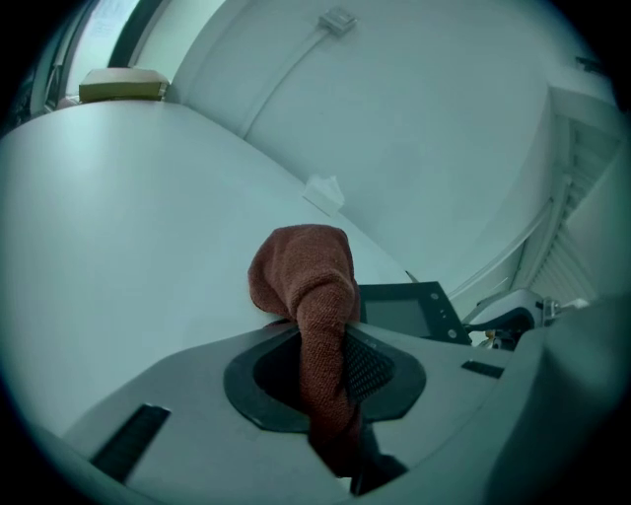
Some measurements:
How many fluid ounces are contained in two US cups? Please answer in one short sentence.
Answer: Two US cups contain 16 US fluid ounces.
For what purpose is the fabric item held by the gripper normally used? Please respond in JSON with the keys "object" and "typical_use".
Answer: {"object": "cloth", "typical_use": "wiping or drying surfaces"}
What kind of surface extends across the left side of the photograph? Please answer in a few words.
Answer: A smooth, plain white surface
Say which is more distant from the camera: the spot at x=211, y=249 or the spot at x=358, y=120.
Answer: The spot at x=358, y=120
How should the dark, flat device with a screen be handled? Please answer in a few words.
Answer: Gently, avoiding pressure on the screen
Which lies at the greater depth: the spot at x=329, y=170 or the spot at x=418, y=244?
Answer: The spot at x=418, y=244
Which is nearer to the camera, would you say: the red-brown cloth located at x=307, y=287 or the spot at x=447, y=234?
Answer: The red-brown cloth located at x=307, y=287
